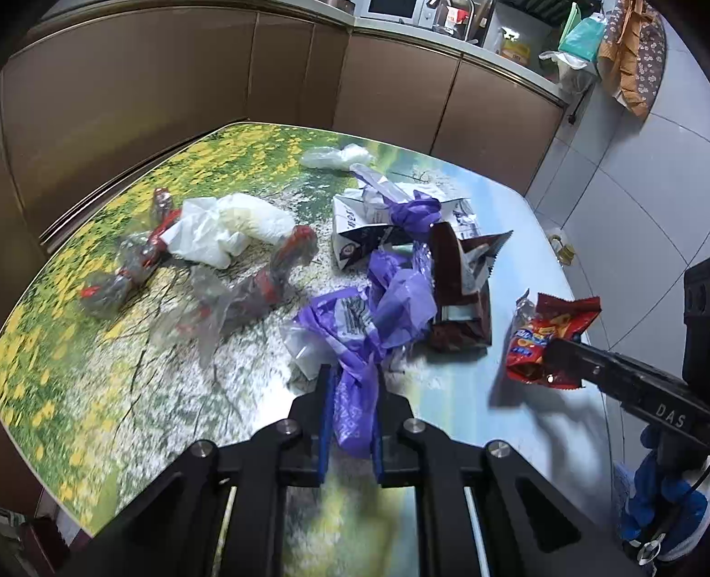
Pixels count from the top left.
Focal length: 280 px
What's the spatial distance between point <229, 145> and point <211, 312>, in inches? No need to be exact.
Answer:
13 inches
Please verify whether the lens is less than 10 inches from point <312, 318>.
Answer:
yes
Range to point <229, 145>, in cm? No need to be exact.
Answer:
37 centimeters
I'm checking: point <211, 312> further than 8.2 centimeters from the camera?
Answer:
yes
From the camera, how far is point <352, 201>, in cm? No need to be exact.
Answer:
22 centimeters
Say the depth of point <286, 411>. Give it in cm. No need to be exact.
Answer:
14 centimeters
